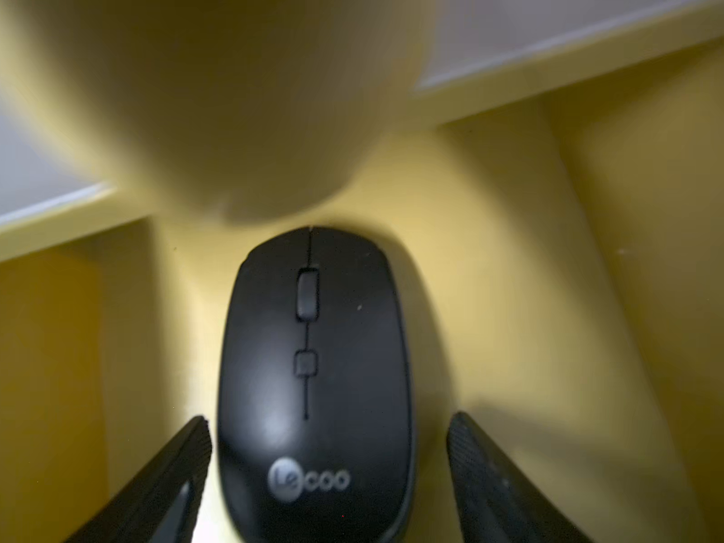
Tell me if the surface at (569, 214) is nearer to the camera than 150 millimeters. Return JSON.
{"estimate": true}

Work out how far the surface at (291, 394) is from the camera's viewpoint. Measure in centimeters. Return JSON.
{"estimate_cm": 8.0}

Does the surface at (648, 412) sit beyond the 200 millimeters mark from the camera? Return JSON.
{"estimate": false}

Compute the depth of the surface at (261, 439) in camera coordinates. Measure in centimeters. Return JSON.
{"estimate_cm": 7.8}

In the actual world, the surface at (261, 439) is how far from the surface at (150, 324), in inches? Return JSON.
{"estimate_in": 2.8}

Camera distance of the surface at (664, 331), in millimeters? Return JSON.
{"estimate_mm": 103}

